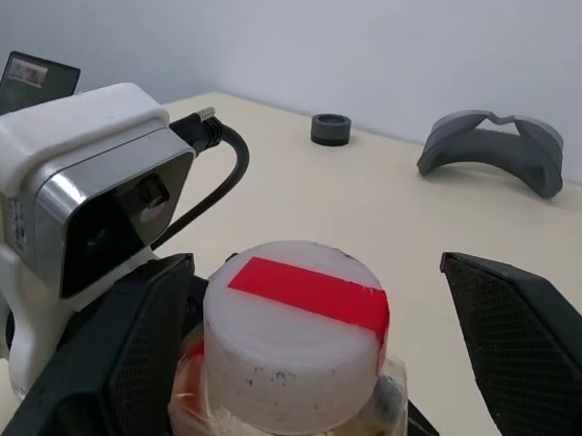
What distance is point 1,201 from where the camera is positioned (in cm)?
9.4

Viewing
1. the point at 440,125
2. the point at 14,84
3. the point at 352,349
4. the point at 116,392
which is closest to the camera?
the point at 116,392

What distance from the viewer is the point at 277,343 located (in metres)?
0.09

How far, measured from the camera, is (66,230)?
3.62 inches

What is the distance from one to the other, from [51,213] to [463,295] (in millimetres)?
94

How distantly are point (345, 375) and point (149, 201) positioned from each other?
6.8cm

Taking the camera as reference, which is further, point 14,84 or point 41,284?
point 14,84

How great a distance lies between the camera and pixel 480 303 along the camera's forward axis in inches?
3.42

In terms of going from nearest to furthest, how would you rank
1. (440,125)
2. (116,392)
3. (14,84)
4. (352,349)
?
1. (116,392)
2. (352,349)
3. (440,125)
4. (14,84)

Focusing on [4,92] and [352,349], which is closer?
[352,349]

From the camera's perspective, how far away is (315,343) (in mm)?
85

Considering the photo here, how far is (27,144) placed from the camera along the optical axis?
89 mm

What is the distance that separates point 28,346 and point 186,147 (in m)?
0.08

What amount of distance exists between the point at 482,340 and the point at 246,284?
0.174 ft

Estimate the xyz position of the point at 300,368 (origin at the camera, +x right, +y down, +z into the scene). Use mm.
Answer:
(2, 30, 81)

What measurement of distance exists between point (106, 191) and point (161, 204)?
0.02 m

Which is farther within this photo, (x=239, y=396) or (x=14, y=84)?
(x=14, y=84)

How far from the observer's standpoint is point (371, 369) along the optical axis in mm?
90

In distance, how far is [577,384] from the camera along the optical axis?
0.200ft

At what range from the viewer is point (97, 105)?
104 mm

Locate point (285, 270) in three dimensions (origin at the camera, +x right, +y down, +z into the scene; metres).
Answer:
(-0.002, 0.013, 0.103)

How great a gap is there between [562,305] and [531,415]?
0.063 feet

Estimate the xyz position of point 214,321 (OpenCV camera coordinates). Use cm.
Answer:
(-1.7, 2.3, 9.2)
